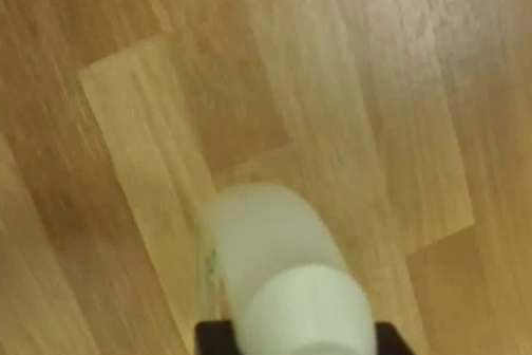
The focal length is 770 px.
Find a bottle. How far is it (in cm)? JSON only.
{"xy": [280, 286], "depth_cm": 15.7}
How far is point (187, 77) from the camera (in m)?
0.22
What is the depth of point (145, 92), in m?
0.22
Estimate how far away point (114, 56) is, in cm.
21.6
